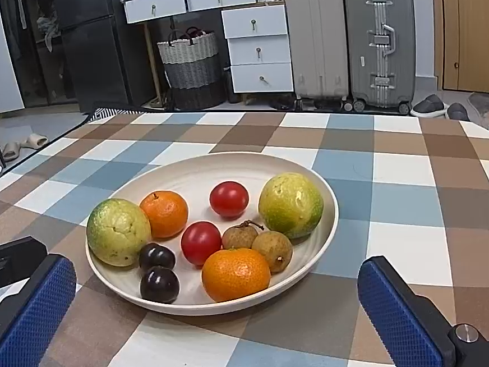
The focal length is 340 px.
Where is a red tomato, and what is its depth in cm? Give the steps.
Pixel: (202, 238)
Edges: (185, 256), (216, 226)
Apparent span = √((216 - 185)² + (256 - 226)²) = 43 px
True span ≈ 3.0 cm
Depth = focal length · true span / apparent span = 340 · 3.0 / 43 = 23.7 cm
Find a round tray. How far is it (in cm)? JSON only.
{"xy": [193, 178], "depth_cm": 34.6}
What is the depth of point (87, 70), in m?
2.430
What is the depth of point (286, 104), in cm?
200.1
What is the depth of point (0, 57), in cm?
287.0
